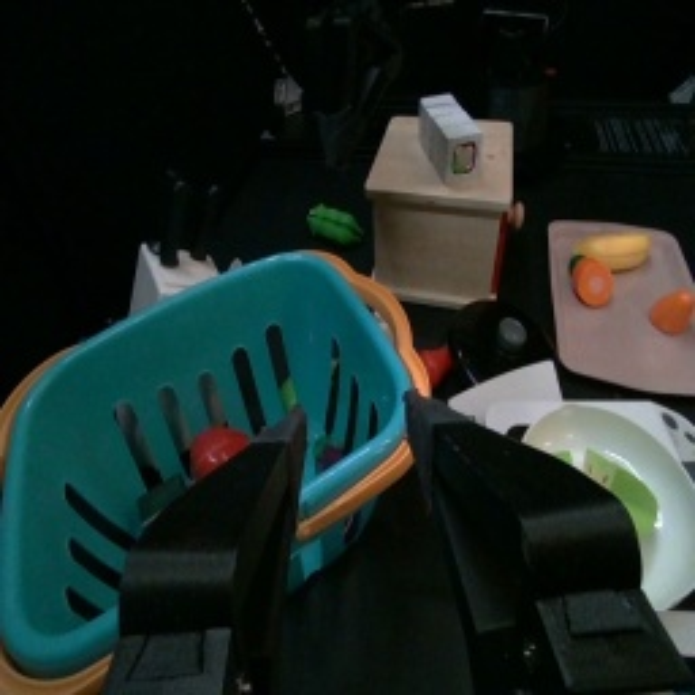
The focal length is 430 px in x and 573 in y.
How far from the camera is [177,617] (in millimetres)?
69

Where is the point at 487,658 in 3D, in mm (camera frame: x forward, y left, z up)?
(98, -32, -54)

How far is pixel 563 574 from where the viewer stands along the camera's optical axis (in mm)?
71

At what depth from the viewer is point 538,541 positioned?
0.072 m

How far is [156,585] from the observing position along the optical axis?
0.069 meters

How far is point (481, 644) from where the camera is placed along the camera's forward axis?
99 mm

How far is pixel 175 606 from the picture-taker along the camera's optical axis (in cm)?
6.9

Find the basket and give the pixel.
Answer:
[164, 381]

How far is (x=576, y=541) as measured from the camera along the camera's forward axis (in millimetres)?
72

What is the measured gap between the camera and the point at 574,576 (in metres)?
0.071
